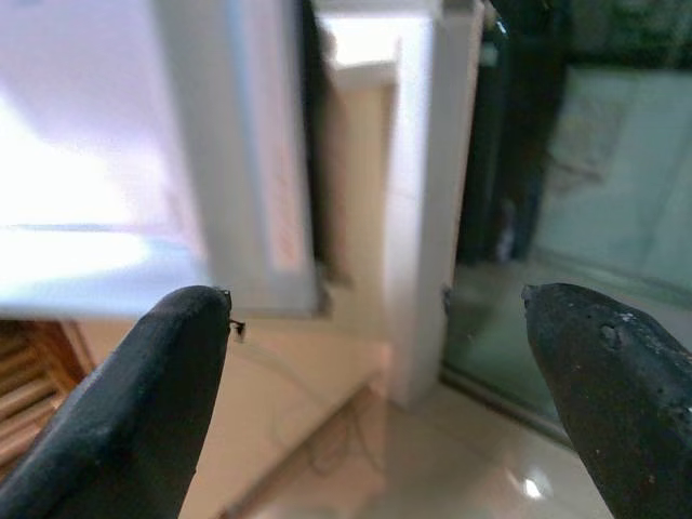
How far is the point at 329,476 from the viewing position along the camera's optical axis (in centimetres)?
87.6

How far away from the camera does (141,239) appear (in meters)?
0.313

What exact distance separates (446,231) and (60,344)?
0.657 m

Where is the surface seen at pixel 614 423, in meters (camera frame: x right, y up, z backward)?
(0.044, -0.028, -0.071)

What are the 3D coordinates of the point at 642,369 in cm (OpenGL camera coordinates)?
(4.4, -1.7, -6.5)

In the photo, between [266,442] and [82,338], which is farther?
[266,442]

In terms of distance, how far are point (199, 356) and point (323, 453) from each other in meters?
0.920

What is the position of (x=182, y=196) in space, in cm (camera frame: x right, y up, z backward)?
(-10.7, 3.7, -29.0)

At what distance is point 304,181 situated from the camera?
0.290 m

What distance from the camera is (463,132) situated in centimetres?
82.2

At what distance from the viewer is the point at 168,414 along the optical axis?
6.7 cm

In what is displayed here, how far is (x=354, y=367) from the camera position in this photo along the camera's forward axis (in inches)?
35.64

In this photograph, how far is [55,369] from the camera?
0.507 metres

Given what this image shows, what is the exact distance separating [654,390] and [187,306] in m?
0.075

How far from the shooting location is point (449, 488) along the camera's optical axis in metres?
0.844

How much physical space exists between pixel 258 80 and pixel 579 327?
0.221m

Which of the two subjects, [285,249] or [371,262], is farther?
[371,262]

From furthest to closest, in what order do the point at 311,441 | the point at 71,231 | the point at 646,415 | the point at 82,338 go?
the point at 311,441
the point at 82,338
the point at 71,231
the point at 646,415

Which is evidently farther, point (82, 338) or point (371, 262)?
point (371, 262)

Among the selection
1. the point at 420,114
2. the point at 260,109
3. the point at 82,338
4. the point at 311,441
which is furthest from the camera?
the point at 311,441

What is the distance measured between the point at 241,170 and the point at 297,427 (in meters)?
0.685

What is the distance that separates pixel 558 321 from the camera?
86 mm

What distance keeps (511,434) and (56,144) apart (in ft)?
3.107
